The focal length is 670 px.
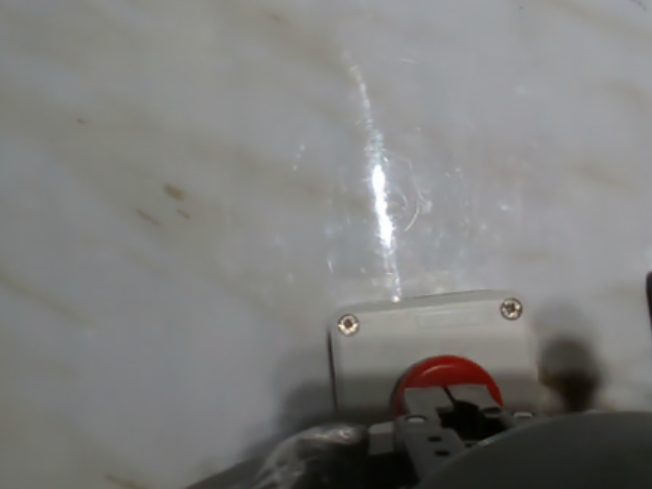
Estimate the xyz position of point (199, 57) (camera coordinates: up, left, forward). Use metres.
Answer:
(0.088, 0.059, 0.319)

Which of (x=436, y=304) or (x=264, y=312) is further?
(x=264, y=312)

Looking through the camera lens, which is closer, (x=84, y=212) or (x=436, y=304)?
(x=436, y=304)

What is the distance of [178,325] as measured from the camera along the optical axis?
1.017ft

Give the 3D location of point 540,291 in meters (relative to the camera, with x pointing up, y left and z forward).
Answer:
(-0.021, -0.097, 0.306)

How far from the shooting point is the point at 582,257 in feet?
1.006

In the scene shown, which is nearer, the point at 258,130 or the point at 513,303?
the point at 513,303

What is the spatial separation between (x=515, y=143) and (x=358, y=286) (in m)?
0.098

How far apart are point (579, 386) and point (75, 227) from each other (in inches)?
9.50

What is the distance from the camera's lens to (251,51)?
318 mm

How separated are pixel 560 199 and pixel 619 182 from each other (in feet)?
0.091

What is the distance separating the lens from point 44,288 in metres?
0.314

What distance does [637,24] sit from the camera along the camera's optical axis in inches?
12.32

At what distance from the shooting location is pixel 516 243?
1.011 ft

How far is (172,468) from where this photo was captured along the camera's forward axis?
0.305 metres

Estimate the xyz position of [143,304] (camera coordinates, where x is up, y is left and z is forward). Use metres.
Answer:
(-0.028, 0.084, 0.311)

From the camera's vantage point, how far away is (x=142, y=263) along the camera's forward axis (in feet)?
1.026

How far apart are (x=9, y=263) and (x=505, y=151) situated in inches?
9.24

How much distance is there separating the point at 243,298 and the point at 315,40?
0.410 feet

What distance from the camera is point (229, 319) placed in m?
0.310
